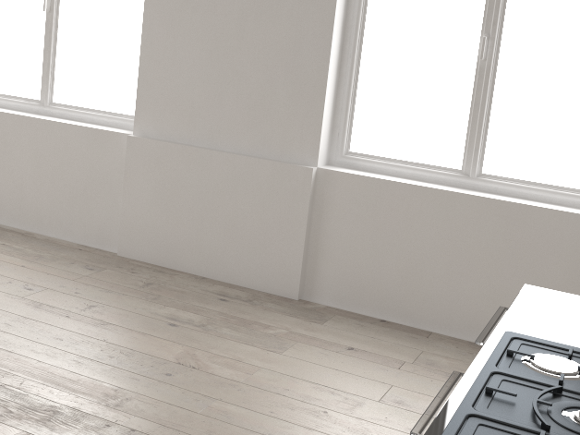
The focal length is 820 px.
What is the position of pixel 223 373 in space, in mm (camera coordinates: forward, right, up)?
(3859, -312, -722)

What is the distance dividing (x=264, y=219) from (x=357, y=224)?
23.2 inches

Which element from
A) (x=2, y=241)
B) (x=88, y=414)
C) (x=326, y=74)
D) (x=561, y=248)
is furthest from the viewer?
(x=2, y=241)

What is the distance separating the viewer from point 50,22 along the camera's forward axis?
579cm

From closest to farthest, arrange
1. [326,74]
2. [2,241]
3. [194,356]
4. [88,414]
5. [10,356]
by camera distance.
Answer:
[88,414]
[10,356]
[194,356]
[326,74]
[2,241]

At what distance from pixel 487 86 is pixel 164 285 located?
2.26m

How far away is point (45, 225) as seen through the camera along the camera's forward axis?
5865 mm

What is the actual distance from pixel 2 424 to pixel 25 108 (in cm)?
339

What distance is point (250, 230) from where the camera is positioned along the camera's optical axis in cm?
511

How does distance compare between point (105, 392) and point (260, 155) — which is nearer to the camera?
point (105, 392)

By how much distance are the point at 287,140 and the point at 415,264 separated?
1.07 m

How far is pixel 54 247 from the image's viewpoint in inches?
219

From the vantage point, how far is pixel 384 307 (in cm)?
489

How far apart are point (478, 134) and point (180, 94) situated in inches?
75.3

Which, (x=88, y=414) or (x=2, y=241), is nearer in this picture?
(x=88, y=414)

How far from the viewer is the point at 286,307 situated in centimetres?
490

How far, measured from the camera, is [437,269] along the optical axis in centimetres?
472

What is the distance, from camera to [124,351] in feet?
13.1

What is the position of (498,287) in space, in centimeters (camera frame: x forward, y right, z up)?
(459, 116, -39)

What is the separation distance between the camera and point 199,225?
17.2 feet

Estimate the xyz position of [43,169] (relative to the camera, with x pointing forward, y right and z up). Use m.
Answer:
(5.80, -1.75, 0.34)

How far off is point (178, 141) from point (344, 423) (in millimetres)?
2451

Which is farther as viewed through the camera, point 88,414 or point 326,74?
point 326,74
